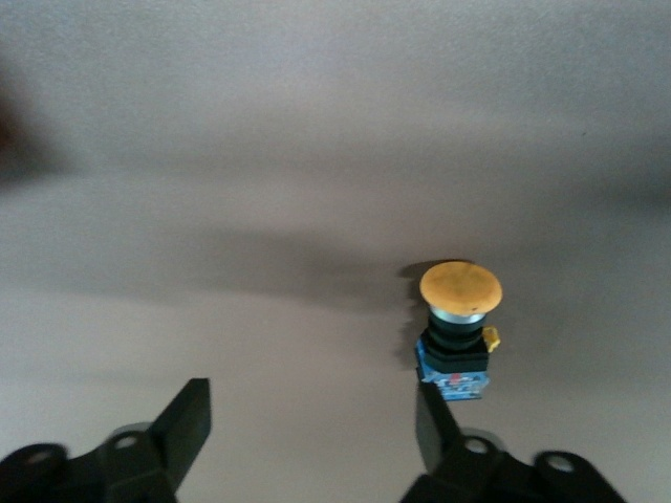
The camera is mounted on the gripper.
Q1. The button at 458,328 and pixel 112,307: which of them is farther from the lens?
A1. Pixel 112,307, it's more distant.

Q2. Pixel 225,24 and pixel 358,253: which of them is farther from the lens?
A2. Pixel 358,253, it's more distant.

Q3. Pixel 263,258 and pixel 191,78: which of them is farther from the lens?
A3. Pixel 263,258, it's more distant.

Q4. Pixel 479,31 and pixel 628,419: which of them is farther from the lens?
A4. Pixel 628,419, it's more distant.

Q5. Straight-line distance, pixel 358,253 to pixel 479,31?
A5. The distance is about 111 millimeters.

